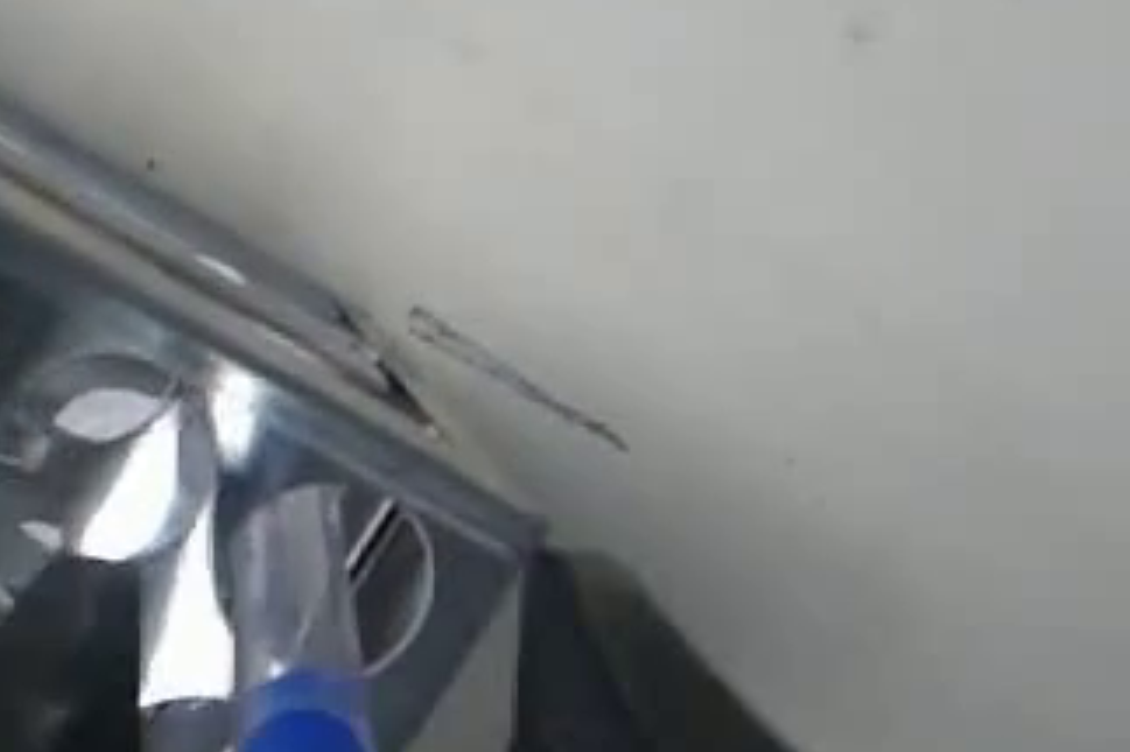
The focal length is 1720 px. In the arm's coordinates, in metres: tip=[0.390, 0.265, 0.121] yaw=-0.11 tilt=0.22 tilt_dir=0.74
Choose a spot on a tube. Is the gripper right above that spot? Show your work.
Tube: at (299, 722)
Going straight down, the gripper lands at: (250, 427)
Offset right in the picture: about 0.001 m
Offset up in the picture: about -0.017 m
Picture right, in the arm's axes = (cos(yaw), sin(yaw)) = (cos(-0.11), sin(-0.11)) = (0.994, -0.110)
Picture up, in the arm's axes = (-sin(yaw), cos(yaw)) = (0.110, 0.994)
Move = offset right * picture right + offset up * picture up = 0.001 * (0.994, -0.110) + (-0.017) * (0.110, 0.994) = (-0.001, -0.017) m
New position = tip + move = (0.390, 0.265) + (-0.001, -0.017) = (0.389, 0.248) m
Length of the move = sqrt((-0.001)^2 + (-0.017)^2) = 0.017 m
Lined up (within 0.02 m)? 0.017 < 0.02, so yes
